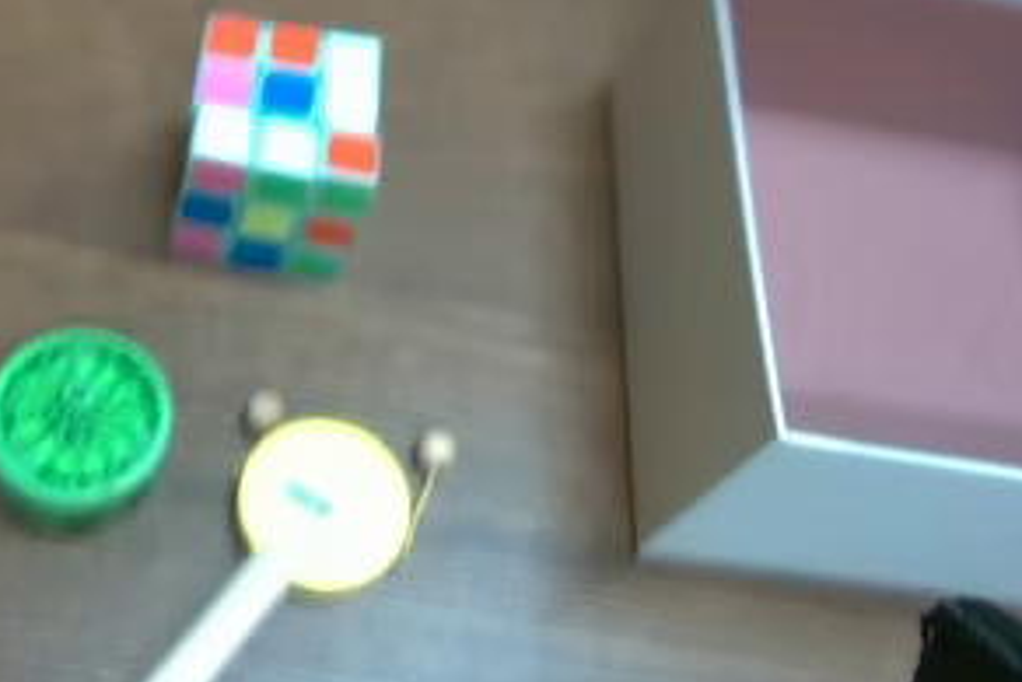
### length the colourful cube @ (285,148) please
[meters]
0.079 m

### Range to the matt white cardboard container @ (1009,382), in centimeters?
40.4 cm

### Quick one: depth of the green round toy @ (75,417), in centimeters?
31.3 cm

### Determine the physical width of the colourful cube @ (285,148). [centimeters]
5.6 cm

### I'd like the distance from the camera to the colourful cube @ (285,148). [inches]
13.1 in

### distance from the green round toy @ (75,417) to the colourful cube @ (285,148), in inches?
3.8 in

